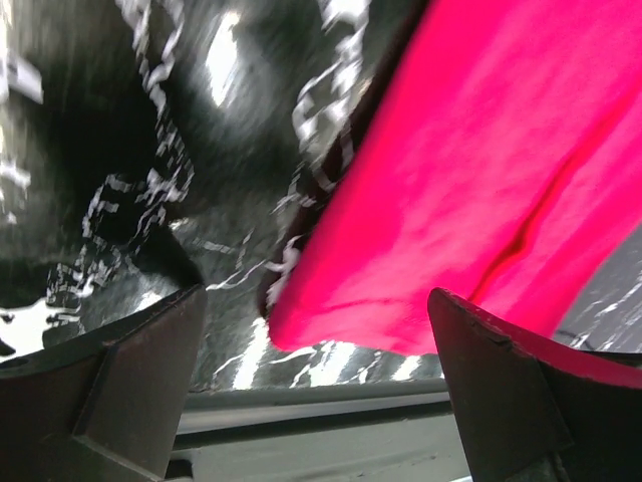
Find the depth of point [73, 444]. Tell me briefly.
The distance between the lens and point [73, 444] is 7.0 cm.
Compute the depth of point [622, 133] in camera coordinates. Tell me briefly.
The range from the camera to point [622, 133] is 19.0 cm.
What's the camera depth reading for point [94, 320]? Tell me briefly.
In camera coordinates, point [94, 320] has a depth of 14.0 cm.
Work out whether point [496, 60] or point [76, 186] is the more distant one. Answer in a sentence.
In terms of distance to the camera, between point [496, 60] and point [76, 186] the larger belongs to point [496, 60].
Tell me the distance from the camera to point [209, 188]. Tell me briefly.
Looking through the camera, point [209, 188] is about 12.9 cm away.
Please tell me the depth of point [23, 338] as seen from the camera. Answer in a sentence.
The distance between the camera and point [23, 338] comes out to 13.3 cm.
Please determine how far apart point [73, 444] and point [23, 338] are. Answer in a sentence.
Taking depth into account, point [73, 444] and point [23, 338] are 8.5 cm apart.
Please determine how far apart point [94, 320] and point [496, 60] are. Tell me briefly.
The Euclidean distance from point [94, 320] to point [496, 60] measures 17.3 cm.
